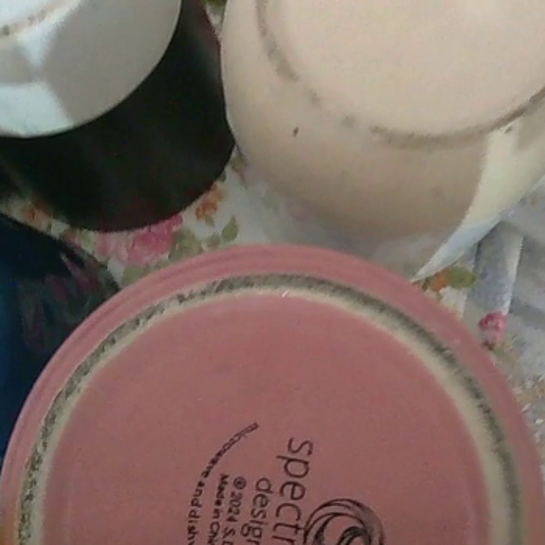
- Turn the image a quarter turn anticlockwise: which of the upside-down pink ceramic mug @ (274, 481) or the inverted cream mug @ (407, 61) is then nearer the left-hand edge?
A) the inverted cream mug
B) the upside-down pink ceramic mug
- A
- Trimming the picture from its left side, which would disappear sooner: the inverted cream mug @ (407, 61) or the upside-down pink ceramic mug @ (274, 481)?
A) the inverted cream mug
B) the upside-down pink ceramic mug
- B
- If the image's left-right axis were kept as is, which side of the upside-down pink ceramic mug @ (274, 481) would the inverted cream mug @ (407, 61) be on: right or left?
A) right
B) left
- A
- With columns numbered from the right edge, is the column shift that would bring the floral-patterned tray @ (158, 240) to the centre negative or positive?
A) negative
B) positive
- A
